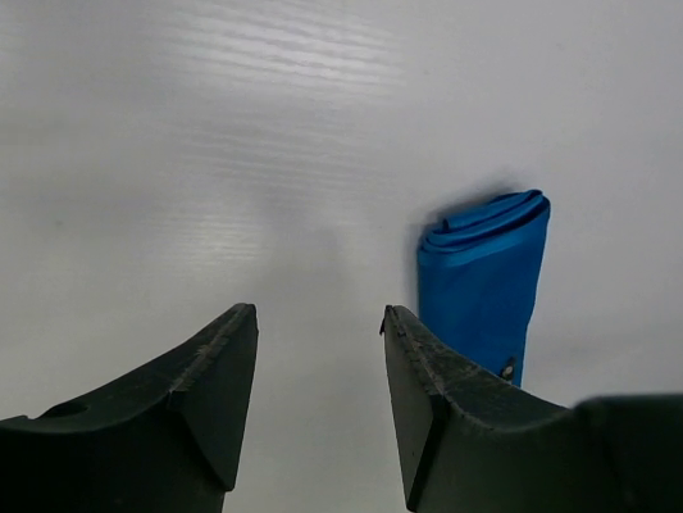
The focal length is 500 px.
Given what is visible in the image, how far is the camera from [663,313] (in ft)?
1.610

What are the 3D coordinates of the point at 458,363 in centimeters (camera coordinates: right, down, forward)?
(2.3, 2.1, 9.7)

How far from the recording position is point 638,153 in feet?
1.209

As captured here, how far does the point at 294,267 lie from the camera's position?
265 millimetres

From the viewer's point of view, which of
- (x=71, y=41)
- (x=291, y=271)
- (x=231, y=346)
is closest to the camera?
(x=231, y=346)

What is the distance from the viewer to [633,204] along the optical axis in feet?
1.283

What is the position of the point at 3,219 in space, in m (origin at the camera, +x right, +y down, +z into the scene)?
(-0.132, -0.014, 0.193)

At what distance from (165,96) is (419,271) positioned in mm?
172

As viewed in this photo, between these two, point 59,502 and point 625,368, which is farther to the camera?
point 625,368

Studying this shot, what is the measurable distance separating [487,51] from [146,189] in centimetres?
19.0

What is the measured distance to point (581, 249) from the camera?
1.250 feet

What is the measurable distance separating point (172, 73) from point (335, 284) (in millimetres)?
137

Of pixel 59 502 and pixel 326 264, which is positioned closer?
pixel 59 502

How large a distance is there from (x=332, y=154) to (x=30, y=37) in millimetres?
132

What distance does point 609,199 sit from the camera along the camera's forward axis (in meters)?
0.374

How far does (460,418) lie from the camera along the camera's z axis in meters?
0.067

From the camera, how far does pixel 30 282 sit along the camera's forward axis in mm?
207

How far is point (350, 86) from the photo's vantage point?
9.47 inches

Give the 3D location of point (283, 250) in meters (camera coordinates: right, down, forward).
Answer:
(-0.030, -0.003, 0.258)

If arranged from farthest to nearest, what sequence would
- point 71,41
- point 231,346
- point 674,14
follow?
point 674,14, point 71,41, point 231,346

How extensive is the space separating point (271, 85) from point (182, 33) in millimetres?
42
